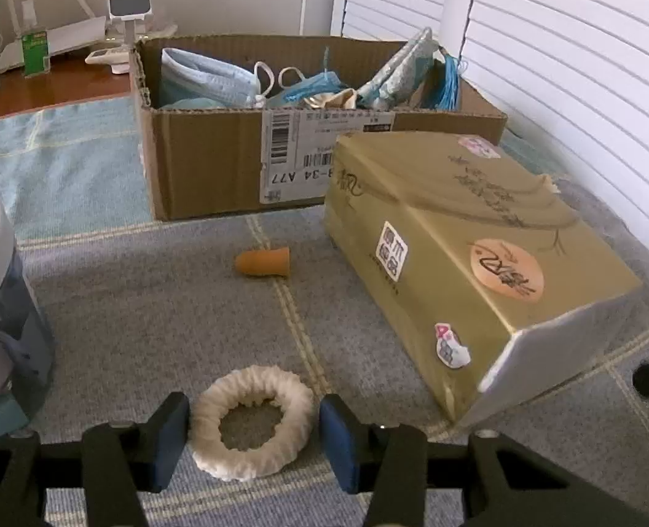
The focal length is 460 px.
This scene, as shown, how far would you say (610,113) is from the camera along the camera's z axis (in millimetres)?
339

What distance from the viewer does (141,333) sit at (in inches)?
7.17

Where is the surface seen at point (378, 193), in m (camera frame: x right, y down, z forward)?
(0.023, -0.029, 0.191)

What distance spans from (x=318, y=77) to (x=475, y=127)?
0.397 ft

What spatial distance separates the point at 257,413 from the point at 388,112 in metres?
0.169

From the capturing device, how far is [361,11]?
0.776m

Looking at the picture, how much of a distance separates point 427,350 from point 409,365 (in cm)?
1.7

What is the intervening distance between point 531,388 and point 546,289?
0.157 ft

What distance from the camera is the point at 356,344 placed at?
19.4 cm

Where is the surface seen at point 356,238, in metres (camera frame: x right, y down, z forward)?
(0.015, -0.012, 0.215)

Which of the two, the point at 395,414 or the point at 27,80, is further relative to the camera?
the point at 27,80

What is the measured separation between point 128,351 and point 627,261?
315 mm

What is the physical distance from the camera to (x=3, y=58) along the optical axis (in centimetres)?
60.7

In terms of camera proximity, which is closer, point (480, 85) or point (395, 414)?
point (395, 414)

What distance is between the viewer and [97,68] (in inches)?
23.69

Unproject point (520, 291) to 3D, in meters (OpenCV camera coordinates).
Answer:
(0.066, 0.008, 0.143)

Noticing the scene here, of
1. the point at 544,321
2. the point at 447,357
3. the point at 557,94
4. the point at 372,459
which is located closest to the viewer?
the point at 372,459

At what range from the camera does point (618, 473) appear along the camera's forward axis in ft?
0.516

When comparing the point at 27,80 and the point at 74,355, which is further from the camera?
the point at 27,80

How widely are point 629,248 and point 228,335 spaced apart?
291mm

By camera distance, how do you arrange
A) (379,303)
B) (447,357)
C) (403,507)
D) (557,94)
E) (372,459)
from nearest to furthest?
(403,507), (372,459), (447,357), (379,303), (557,94)

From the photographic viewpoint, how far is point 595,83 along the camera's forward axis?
0.346 metres

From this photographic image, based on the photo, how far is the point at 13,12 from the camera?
623 millimetres
